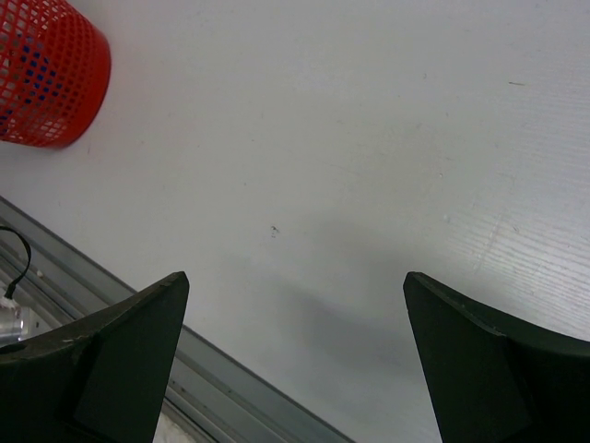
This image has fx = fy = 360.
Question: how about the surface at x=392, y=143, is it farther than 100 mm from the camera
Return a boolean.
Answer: True

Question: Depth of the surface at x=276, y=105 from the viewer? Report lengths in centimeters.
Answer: I'd estimate 33.3 cm.

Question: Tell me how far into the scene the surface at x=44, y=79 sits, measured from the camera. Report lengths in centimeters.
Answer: Roughly 40.1 cm.

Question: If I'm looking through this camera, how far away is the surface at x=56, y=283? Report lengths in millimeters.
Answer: Maybe 446 mm.

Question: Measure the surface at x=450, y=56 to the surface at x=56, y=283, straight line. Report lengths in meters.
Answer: ~0.493 m

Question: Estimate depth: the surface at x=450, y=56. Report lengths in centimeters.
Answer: Somewhere near 26.7 cm.

